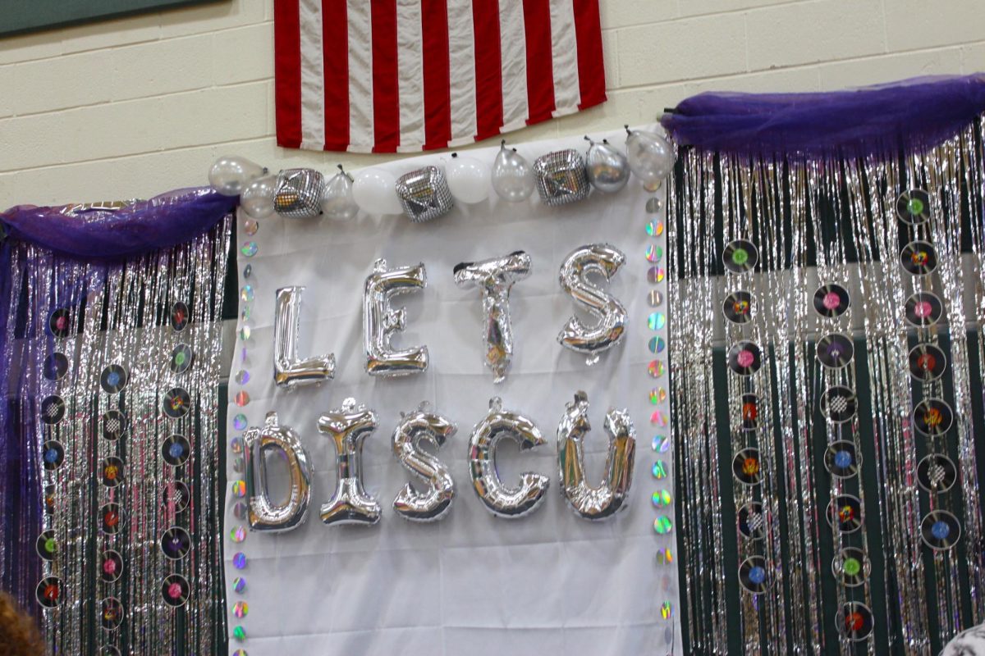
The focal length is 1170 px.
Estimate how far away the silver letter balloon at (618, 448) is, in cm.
280.9
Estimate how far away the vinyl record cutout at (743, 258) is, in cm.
289.8
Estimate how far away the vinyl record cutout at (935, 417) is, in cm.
268.6
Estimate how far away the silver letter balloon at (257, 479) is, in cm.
304.3
